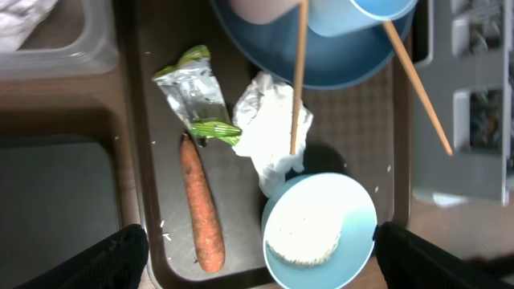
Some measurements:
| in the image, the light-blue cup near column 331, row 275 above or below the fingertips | below |
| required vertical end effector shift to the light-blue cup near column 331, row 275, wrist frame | 167 millimeters down |
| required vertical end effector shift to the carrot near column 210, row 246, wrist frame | 116 millimeters down |
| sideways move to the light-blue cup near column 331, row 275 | 75 millimeters right |
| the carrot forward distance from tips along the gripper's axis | 103 millimeters |
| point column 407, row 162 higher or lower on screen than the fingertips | higher |
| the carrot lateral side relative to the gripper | left |
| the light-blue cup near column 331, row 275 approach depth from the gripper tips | 110 millimeters |
